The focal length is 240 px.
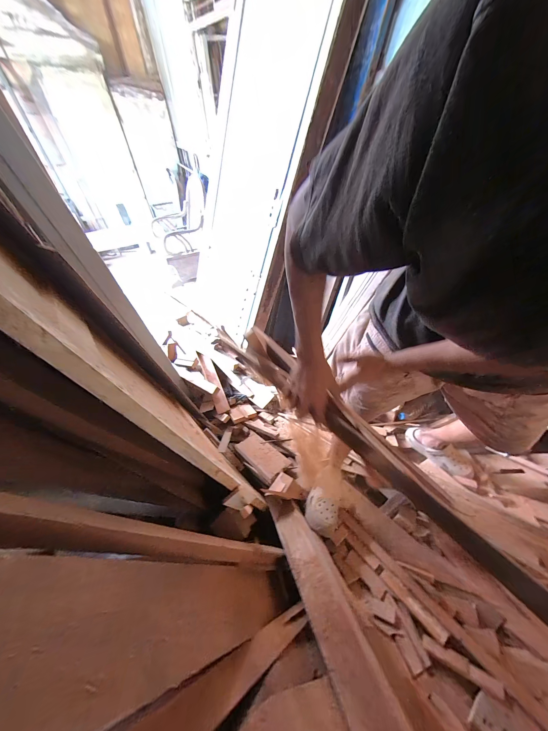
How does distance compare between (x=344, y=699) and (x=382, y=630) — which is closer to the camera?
(x=344, y=699)

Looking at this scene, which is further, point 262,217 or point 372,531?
point 262,217

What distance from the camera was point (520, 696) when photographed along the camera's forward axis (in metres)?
0.632

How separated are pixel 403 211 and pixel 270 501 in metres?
1.098

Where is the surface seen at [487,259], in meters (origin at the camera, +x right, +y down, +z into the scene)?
(0.198, -0.099, 0.219)

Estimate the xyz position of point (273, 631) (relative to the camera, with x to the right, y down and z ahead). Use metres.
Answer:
(-0.001, 0.679, 0.604)

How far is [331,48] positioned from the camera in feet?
3.091

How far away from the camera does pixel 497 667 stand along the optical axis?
67.2 centimetres

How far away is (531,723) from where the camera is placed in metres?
0.601

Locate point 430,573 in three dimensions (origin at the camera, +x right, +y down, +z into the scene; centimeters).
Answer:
(54.7, 72.6, 82.6)

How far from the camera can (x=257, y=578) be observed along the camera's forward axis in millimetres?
675

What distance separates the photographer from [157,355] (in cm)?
141.0

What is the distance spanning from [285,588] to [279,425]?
2.192ft

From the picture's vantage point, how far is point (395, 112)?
0.169m

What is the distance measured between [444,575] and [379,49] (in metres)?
1.913

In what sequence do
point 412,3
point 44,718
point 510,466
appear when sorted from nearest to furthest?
1. point 44,718
2. point 412,3
3. point 510,466

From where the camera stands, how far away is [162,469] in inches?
27.07

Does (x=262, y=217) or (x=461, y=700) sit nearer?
(x=461, y=700)

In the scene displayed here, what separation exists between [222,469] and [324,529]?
0.463m

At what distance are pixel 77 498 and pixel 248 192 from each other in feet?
4.700

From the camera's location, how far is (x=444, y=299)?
0.253 meters

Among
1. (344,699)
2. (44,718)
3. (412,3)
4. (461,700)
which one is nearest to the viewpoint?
(44,718)

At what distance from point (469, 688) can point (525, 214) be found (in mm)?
1161
